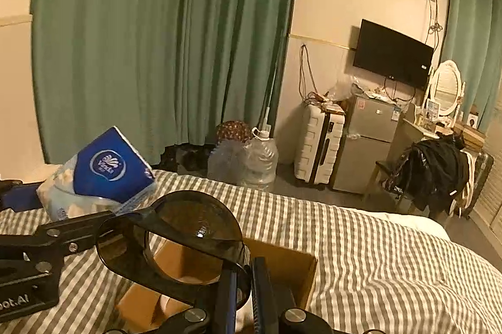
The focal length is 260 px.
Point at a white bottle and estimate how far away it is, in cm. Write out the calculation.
Location: (259, 173)
Endpoints: (245, 154), (278, 159)
Apparent size = sqrt((278 - 245)^2 + (159 - 154)^2) = 33 px
Real size: about 23.1 cm
Depth = focal length * real size / apparent size = 260 * 23.1 / 33 = 182.0 cm
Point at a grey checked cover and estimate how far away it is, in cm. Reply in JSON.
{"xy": [403, 281], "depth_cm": 42.3}
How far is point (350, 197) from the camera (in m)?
2.00
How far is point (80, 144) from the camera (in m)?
1.05
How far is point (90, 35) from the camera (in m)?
0.88
